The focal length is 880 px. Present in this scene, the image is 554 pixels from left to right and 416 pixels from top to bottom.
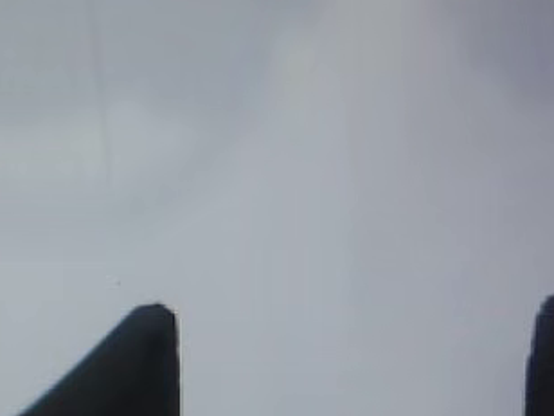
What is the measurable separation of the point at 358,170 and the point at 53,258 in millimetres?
84

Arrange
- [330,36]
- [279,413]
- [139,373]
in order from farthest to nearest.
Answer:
1. [279,413]
2. [330,36]
3. [139,373]

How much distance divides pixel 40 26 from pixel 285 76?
0.06 meters

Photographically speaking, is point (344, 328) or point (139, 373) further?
point (344, 328)

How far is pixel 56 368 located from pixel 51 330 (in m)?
0.01

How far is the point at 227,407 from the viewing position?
0.25 m

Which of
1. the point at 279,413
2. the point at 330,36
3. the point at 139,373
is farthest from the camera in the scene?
the point at 279,413

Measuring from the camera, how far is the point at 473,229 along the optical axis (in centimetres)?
24.0

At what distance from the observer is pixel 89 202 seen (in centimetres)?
23.7

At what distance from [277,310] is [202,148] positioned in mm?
49

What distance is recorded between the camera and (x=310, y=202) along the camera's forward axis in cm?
23.8

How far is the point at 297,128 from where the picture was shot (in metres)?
0.23

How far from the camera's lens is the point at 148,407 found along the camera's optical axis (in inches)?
4.14

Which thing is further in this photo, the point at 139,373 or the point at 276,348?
the point at 276,348

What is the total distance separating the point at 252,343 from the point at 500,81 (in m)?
0.10

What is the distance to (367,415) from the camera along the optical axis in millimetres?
251

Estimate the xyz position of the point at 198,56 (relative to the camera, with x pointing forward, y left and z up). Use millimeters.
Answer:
(229, 20, 39)

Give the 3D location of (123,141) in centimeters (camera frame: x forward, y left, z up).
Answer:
(23.3, 4.0, 1.8)

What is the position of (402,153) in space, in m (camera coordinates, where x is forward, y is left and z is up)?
(0.235, -0.034, 0.014)

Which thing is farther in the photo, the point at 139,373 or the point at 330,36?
the point at 330,36

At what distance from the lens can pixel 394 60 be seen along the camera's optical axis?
230 mm

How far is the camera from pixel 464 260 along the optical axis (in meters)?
0.24

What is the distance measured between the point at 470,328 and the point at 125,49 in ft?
0.39
